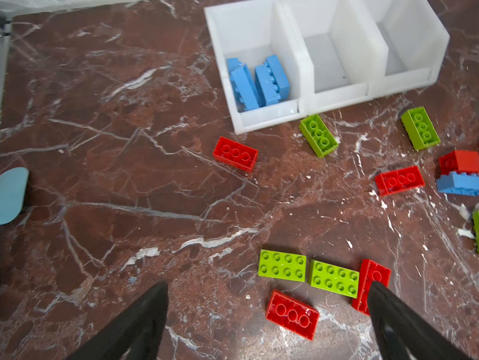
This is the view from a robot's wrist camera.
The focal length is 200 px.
<question>If the image were rotated 180 degrees in its own plane, which side of the blue lego near column 461, row 184 would the red cube lego near column 373, row 271 be on, right or left?</question>
<answer>right</answer>
<question>Which direction, left or right, do you sweep the red cube lego near column 373, row 271 to get it closer to the gripper, as the camera sees it?</question>
<answer>left</answer>
<question>Would nudging the camera rightward bring the blue lego near column 461, row 184 closer to the middle of the view?</question>
<answer>yes</answer>
